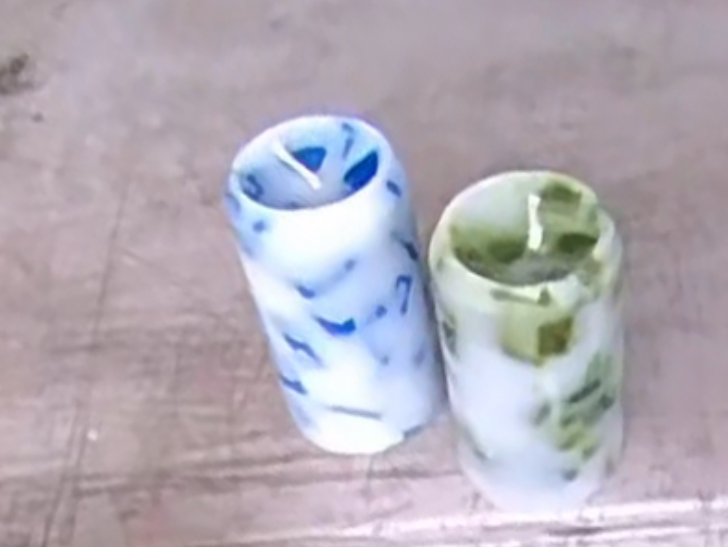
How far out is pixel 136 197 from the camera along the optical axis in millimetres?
545

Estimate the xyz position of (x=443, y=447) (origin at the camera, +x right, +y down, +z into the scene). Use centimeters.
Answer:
(2.4, 5.3, 42.0)

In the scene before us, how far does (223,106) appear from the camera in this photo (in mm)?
588

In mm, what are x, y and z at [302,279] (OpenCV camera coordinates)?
(-16, 2, 380)

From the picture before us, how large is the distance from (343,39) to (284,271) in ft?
0.859

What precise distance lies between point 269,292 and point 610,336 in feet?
0.319

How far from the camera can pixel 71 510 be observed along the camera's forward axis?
1.422 feet

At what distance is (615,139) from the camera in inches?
21.00

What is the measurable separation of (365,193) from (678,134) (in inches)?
7.52

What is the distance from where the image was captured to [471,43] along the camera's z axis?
596mm

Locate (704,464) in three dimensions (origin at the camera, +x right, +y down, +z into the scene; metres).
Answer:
(0.102, 0.057, 0.401)

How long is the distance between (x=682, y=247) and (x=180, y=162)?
0.672 feet

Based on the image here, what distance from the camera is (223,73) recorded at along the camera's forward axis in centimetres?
61.4

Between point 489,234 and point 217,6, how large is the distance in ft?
1.083

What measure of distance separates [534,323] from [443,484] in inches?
3.52

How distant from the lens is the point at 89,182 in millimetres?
561

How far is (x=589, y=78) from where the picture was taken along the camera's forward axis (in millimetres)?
570

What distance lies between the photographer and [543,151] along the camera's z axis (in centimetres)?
54.1
